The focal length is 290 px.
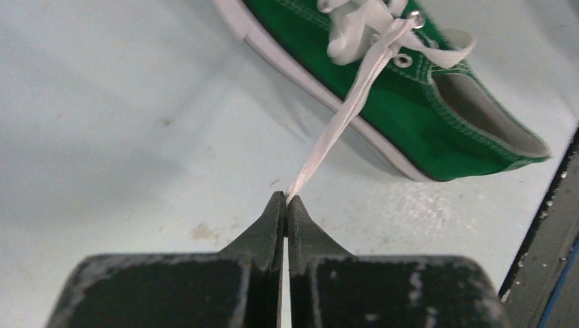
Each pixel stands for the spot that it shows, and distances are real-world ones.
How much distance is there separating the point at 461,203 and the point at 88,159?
0.918 ft

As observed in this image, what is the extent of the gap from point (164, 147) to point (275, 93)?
3.08 inches

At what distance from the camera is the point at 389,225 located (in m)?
0.231

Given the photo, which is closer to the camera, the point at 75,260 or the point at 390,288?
the point at 390,288

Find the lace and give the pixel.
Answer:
(341,123)

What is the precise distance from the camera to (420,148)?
19.5 cm

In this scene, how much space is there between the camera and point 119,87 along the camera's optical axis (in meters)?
0.167

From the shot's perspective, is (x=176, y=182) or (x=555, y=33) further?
(x=555, y=33)

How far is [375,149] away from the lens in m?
0.217

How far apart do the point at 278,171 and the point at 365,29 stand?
0.330ft

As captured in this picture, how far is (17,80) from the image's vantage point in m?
0.152

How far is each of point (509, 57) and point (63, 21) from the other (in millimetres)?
335

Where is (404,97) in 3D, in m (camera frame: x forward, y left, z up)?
(0.181, -0.070, 0.042)

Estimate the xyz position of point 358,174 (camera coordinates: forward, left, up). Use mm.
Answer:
(219, -50, -7)

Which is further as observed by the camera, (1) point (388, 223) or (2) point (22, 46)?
(1) point (388, 223)

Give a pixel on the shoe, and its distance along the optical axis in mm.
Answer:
[410,116], 185 mm

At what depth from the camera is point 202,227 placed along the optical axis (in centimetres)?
18.6

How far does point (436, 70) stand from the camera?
0.170 metres

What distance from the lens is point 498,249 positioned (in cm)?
27.1
